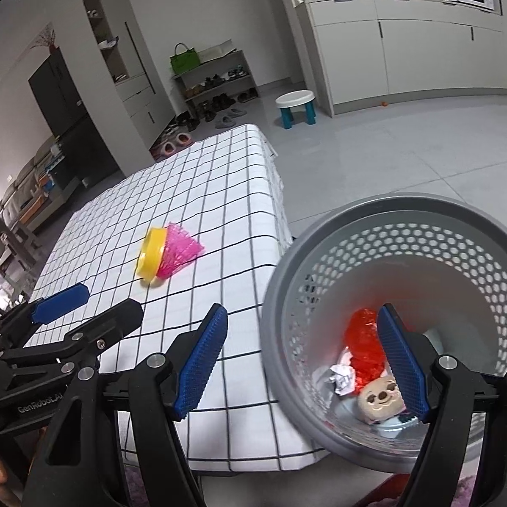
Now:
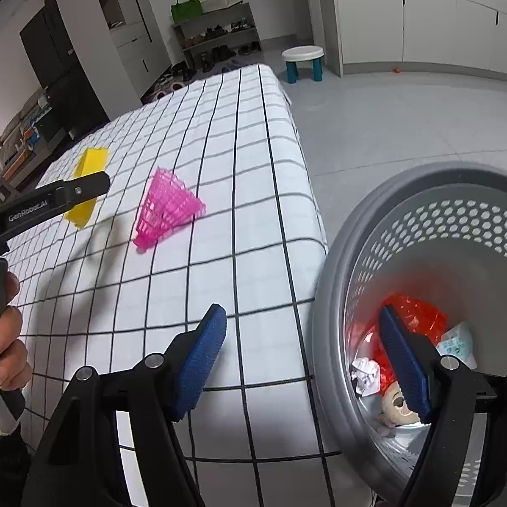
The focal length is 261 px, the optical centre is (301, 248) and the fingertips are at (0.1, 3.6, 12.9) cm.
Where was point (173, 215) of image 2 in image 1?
[182, 255]
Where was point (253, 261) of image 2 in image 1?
[233, 282]
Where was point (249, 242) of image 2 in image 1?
[232, 269]
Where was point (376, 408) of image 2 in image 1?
[356, 407]
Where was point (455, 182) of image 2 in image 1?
[394, 209]
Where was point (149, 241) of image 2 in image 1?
[166, 273]
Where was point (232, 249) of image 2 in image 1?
[221, 275]
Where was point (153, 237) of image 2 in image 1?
[169, 271]
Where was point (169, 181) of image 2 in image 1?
[178, 231]
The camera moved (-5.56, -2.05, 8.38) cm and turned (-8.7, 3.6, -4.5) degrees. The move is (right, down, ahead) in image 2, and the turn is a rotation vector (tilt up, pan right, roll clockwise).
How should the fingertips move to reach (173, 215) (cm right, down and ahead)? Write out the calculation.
Same point in image 1: (182, 255)
Lens distortion: too large to triangulate
Estimated depth ≈ 19.7 cm
Right of the camera ≈ -10.7 cm
Down from the camera ≈ -2.7 cm
From the fingertips = (right, down, depth) - fingertips = (-10.7, -2.7, 19.7) - (0.1, 3.6, 12.9) = (-10.8, -6.3, 6.8) cm
If I closed now, would that point be between the fingertips? no
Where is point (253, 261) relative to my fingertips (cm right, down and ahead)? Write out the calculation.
Same point in image 1: (233, 282)
Lens distortion: small
Corrected for the turn = (233, 282) rotated by (8.7, -3.6, 4.5) degrees = (215, 236)
Disparity in x = 215 - 253 = -38 px
Pixels from centre = 215 - 301 = -86 px
Depth = (focal length * move right - pixels from centre * move ahead) / disparity = (261 * (-5.56) - (-86) * 8.38) / (-38) = (-1451.16 - (-720.68)) / (-38) = -730.48 / (-38) = 19.2 cm
Right of the camera = (x - centre x) * depth / focal length = (253 - 301) * 19.2 / 261 = -3.5 cm
Down from the camera = (y - centre y) * depth / focal length = (261 - 248) * 19.2 / 261 = 1.0 cm
From the fingertips = (right, down, depth) - fingertips = (-3.5, 1.0, 19.2) - (0.1, 3.6, 12.9) = (-3.6, -2.6, 6.3) cm
If I closed now, would that point be between the fingertips? no
